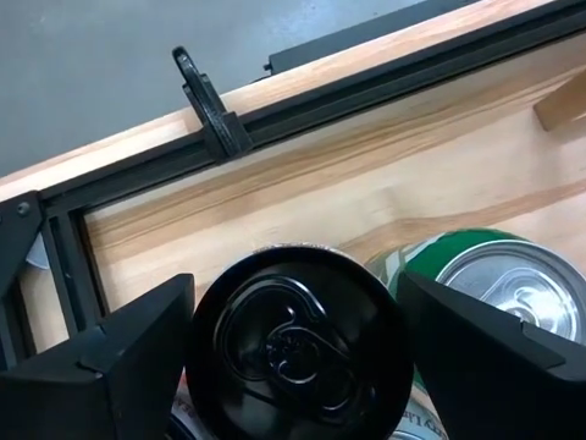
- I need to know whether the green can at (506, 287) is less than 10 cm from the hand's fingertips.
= Yes
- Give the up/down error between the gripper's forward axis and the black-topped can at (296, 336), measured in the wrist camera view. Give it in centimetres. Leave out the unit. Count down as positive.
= 0.6
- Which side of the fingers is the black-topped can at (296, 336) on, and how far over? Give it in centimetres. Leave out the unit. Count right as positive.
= -0.2
